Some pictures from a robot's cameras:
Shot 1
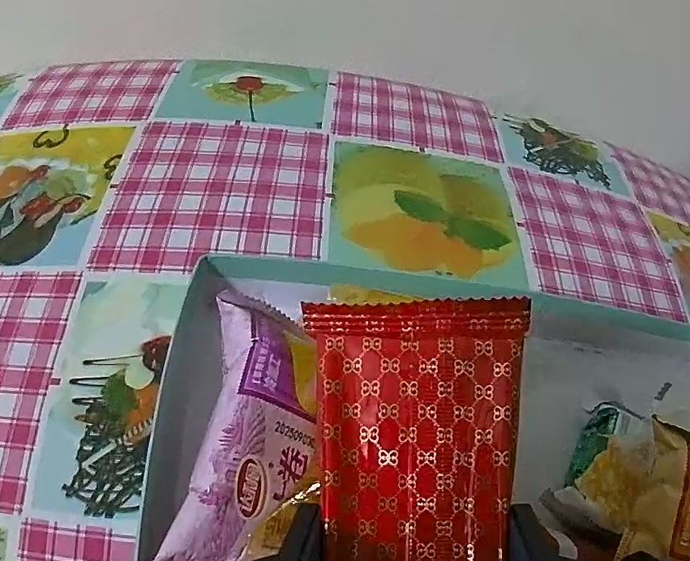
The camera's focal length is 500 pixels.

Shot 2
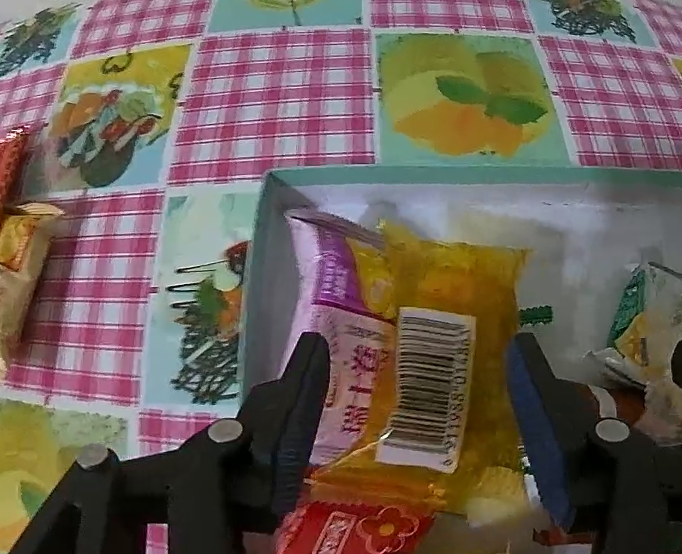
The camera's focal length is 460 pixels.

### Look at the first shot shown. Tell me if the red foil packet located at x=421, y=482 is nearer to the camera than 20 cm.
yes

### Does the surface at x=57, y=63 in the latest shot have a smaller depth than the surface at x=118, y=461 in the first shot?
no

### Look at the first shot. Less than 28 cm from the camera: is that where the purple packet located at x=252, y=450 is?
yes

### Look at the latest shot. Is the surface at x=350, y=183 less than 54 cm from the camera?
yes

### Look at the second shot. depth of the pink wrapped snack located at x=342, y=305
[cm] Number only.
17.0

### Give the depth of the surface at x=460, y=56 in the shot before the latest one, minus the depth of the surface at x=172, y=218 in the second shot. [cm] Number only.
12.1

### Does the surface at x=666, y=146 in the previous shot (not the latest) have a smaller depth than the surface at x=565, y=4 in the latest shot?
no

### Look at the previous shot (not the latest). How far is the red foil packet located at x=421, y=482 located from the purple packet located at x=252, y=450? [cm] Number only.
6.0

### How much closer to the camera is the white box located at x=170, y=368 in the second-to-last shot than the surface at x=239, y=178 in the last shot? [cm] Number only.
7.6

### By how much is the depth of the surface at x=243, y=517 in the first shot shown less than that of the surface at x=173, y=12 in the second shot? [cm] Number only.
16.6

